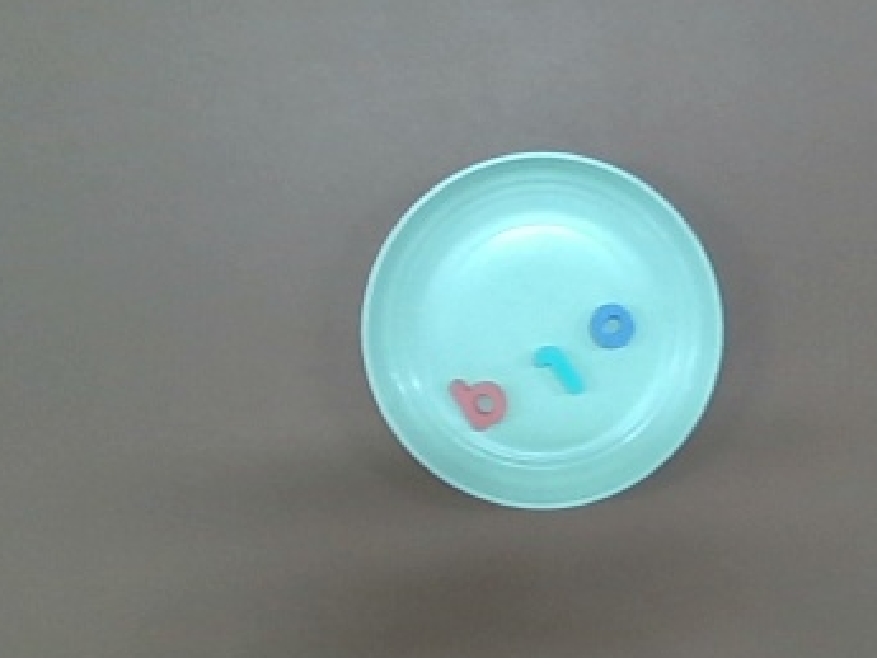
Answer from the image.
The distance between the lens and the green plate is 559 mm.
The true width of the green plate is 198 mm.
